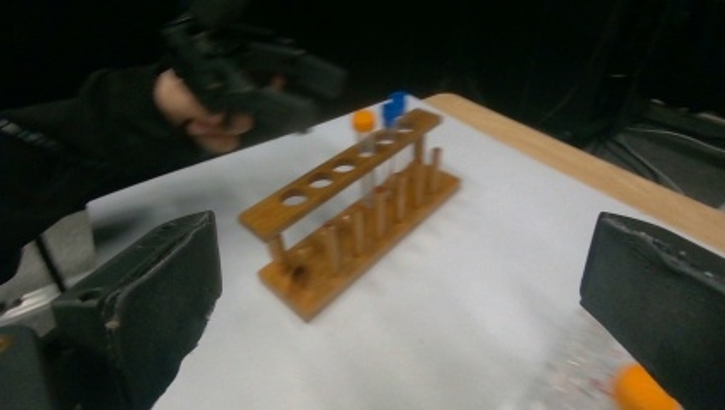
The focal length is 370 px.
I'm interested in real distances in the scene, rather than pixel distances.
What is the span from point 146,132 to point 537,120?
1.542m

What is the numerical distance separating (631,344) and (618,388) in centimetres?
21.1

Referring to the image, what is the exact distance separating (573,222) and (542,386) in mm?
191

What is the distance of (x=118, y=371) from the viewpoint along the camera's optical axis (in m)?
0.055

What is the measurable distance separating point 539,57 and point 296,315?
145.6cm

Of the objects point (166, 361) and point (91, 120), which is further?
point (91, 120)

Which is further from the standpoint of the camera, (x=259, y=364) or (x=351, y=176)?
(x=351, y=176)

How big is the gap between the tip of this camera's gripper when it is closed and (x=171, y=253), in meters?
0.062

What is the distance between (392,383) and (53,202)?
328 millimetres

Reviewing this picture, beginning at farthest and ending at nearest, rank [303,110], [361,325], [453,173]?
[453,173] → [361,325] → [303,110]

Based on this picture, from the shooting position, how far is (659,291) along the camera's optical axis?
0.069 meters

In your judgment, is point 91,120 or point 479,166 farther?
point 479,166

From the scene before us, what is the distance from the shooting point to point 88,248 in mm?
1334

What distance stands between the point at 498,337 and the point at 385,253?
12.5cm

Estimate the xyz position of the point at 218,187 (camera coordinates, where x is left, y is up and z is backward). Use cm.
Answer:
(18.2, 2.2, -46.9)

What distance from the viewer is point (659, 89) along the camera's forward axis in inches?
71.42

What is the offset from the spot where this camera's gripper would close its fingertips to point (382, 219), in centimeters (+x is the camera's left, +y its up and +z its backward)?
(-1.0, -0.7, -23.1)

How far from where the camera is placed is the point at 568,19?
50.59 inches

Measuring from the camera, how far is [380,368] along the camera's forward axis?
0.908 feet

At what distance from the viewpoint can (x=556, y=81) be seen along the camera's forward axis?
1411 mm

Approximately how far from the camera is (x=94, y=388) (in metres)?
0.056

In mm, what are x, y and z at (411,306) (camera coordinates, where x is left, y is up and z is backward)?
(-42, -87, -318)

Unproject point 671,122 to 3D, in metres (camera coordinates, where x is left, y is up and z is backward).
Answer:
(-1.461, 0.390, -1.742)

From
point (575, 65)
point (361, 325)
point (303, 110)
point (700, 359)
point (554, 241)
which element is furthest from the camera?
point (575, 65)

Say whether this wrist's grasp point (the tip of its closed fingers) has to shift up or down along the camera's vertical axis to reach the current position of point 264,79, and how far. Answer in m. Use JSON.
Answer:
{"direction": "up", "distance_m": 0.115}

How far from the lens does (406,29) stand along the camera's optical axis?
1.364 m

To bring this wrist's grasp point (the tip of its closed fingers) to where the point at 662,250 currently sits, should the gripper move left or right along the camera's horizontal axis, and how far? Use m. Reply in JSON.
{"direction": "right", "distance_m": 0.048}
